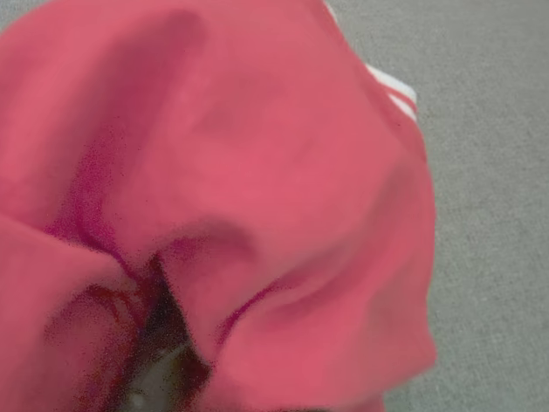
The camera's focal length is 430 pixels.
[request] Looking at this photo, what's the depth of the spot at (x=524, y=292)?
[reply] About 31.6 cm from the camera.
[request] From the camera's point of view, which is nearer: the spot at (x=534, y=302) or the spot at (x=428, y=401)?
[reply] I'd say the spot at (x=428, y=401).
[request] Calculate the distance from the spot at (x=471, y=344) to the spot at (x=508, y=409).
[reply] Roughly 3.9 cm in a straight line.
